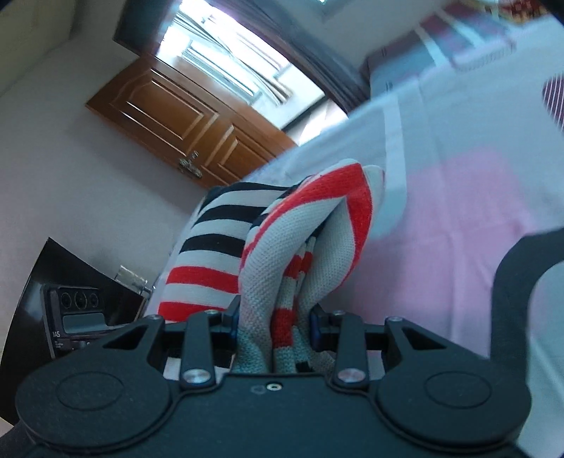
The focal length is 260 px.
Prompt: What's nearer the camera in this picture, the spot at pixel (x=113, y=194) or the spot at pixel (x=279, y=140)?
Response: the spot at pixel (x=113, y=194)

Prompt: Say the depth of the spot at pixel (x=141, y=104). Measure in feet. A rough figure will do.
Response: roughly 5 ft

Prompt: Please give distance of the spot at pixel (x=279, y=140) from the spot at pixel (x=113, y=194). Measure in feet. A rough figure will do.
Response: roughly 5 ft

